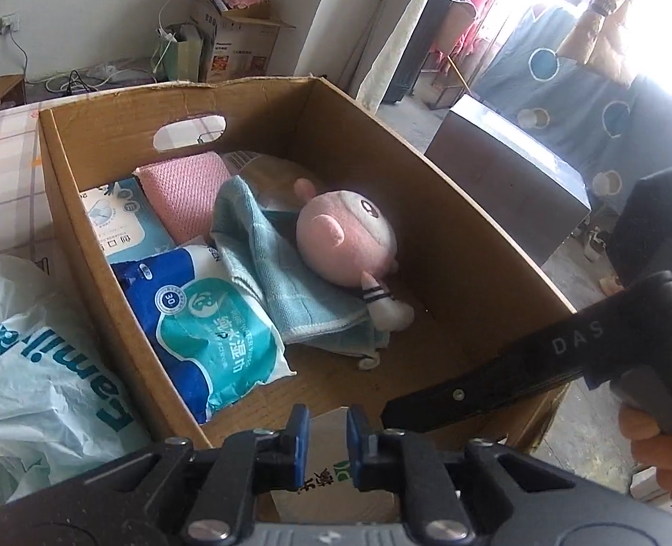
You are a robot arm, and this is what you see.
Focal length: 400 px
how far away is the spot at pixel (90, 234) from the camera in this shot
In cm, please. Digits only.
16.7
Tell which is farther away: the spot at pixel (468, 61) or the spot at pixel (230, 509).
spot at pixel (468, 61)
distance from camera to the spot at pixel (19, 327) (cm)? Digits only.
14.1
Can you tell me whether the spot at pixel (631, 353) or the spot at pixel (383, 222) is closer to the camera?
spot at pixel (631, 353)
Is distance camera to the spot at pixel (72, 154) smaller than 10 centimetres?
no
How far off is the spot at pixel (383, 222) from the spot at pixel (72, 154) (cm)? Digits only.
26.4
